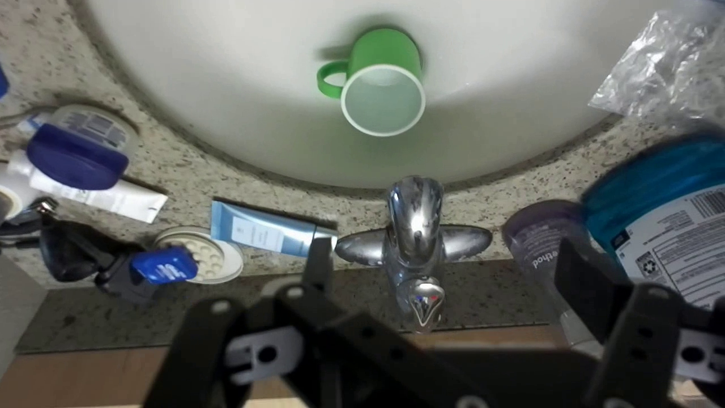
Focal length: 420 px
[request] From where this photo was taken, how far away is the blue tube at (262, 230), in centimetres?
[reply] 38.7 centimetres.
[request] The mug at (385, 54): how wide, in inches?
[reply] 3.5 inches.
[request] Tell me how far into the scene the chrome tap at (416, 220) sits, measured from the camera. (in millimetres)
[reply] 298 millimetres.
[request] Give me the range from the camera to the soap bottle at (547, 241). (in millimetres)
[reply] 369 millimetres.
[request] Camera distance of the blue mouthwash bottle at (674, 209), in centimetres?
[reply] 31.1 centimetres.
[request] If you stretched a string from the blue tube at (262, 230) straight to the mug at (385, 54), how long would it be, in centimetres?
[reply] 19.4 centimetres.
